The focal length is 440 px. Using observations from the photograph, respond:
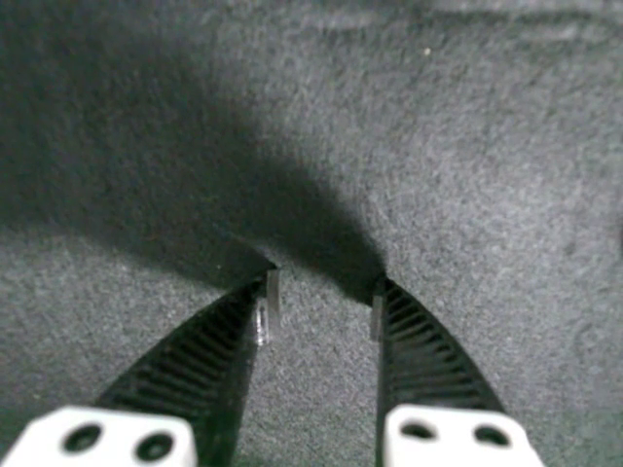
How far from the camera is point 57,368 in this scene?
0.438 ft

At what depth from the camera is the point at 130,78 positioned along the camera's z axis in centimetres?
9.3

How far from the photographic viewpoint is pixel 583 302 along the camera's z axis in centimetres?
12.1

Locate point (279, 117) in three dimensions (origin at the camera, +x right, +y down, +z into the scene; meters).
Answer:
(-0.005, -0.024, 0.095)

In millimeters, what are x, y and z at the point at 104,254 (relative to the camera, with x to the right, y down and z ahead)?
(-51, 7, 115)

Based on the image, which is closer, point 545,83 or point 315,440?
point 545,83

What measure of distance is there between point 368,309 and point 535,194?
0.05m

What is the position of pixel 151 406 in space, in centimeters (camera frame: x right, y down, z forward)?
(-2.7, 3.2, 7.9)

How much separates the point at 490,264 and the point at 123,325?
10.2 centimetres

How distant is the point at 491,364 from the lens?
0.13 metres

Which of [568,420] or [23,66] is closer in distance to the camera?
[23,66]

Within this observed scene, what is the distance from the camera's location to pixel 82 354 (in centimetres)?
13.0

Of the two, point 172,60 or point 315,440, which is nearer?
point 172,60

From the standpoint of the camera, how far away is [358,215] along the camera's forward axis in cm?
10.8

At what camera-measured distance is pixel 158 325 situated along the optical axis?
0.412 ft

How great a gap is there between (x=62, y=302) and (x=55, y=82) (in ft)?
0.20

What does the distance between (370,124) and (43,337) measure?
0.359ft

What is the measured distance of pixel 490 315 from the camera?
0.409 ft

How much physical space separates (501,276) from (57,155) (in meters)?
0.11

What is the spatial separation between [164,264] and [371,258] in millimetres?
54

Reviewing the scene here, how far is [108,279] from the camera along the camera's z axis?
0.12 m
